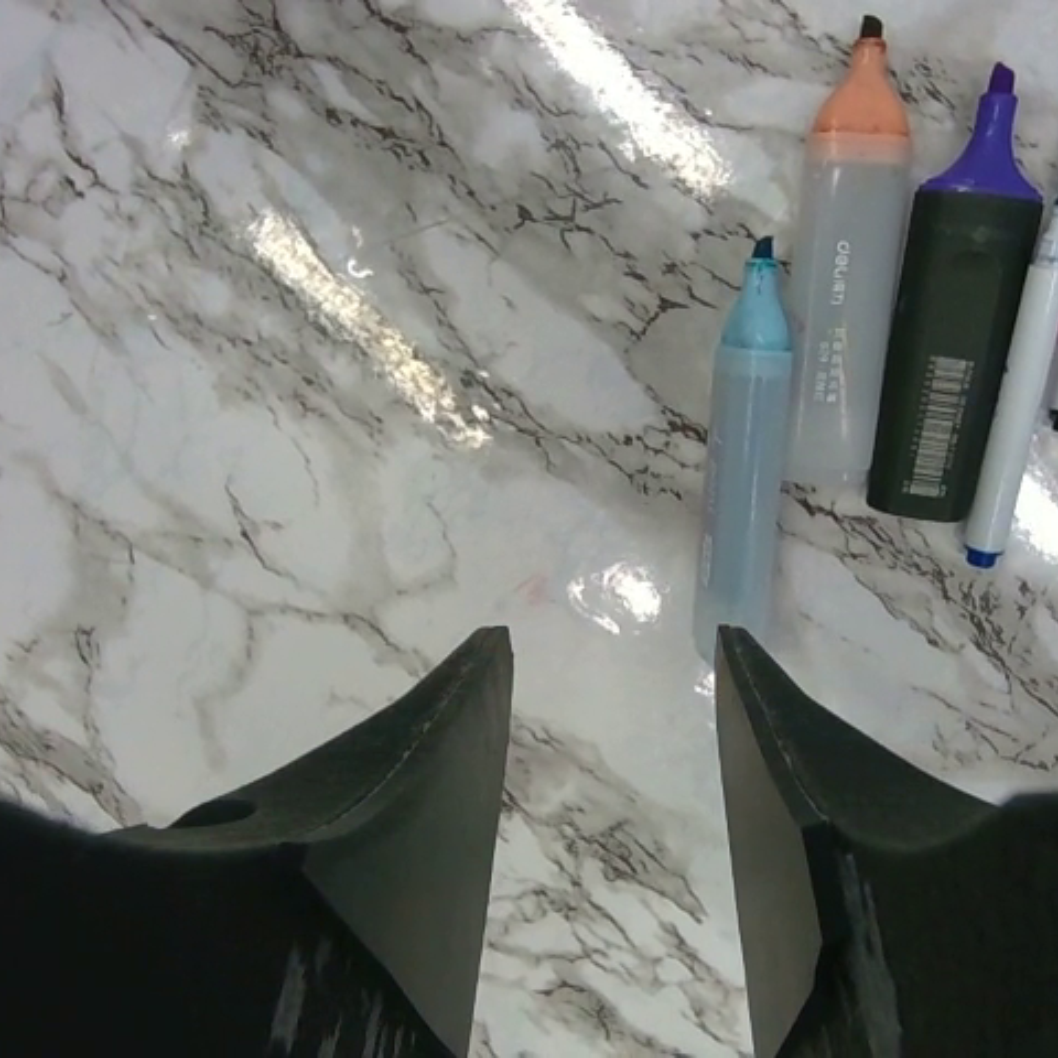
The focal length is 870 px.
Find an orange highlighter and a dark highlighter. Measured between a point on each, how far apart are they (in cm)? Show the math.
Orange highlighter: at (847, 276), depth ≈ 19.3 cm
Dark highlighter: at (955, 307), depth ≈ 19.1 cm
Gap across the image ≈ 2.5 cm
Depth gap = 19.3 - 19.1 = 0.2 cm
Distance = √(gap across the image² + depth gap²) = √(2.5² + 0.2²) = 2.5 cm
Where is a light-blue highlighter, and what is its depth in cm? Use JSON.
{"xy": [741, 463], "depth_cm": 20.1}
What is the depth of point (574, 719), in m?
0.245
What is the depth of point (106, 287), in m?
0.235
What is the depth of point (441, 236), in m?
0.218
